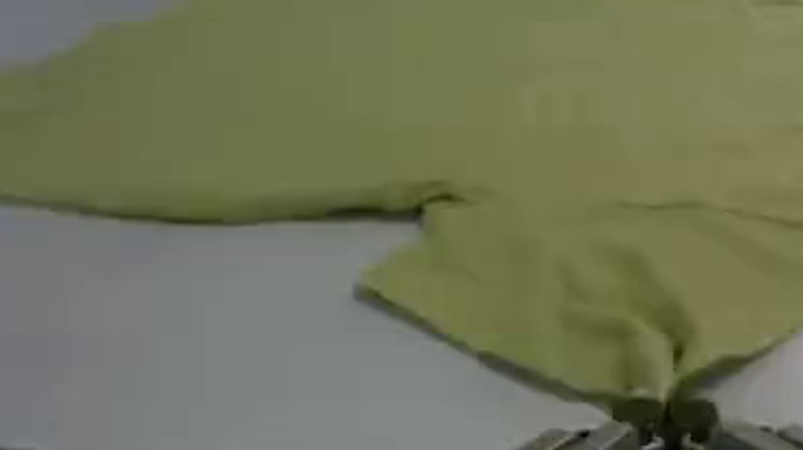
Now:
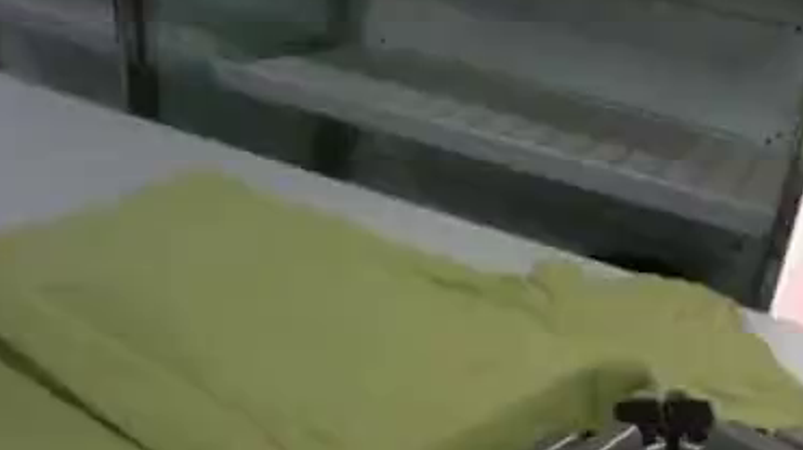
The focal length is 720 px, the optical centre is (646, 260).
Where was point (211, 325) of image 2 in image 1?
[390, 15]
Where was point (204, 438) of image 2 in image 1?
[441, 61]
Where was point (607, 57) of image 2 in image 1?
out of view
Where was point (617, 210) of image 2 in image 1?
out of view
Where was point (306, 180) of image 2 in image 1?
out of view
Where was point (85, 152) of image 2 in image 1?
out of view
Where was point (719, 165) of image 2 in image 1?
out of view
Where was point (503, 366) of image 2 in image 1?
[607, 9]
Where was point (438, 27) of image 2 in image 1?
out of view
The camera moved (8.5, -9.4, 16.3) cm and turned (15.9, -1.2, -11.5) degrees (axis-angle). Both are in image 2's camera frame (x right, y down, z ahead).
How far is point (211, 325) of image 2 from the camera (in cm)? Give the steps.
Same point in image 1: (390, 15)
Lens distortion: small
With the camera's turn undone = (390, 15) rotated by (-15.9, 1.2, 11.5) degrees = (453, 182)
Disparity in x = 453 − 211 = 242 px
Pixels from centre = 453 − 646 = -193 px
Depth = (focal length × move right − pixels from centre × move ahead) ÷ disparity = (720 × 8.5 − (-193) × 16.3) ÷ 242 = (6120 − (-3145.9)) ÷ 242 = 9265.9 ÷ 242 = 38.3 cm
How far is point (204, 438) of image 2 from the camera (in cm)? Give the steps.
Same point in image 1: (441, 61)
Lens distortion: small
With the camera's turn undone = (441, 61) rotated by (-15.9, 1.2, 11.5) degrees = (488, 232)
Disparity in x = 488 − 204 = 284 px
Pixels from centre = 488 − 646 = -158 px
Depth = (focal length × move right − pixels from centre × move ahead) ÷ disparity = (720 × 8.5 − (-158) × 16.3) ÷ 284 = (6120 − (-2575.4)) ÷ 284 = 8695.4 ÷ 284 = 30.6 cm
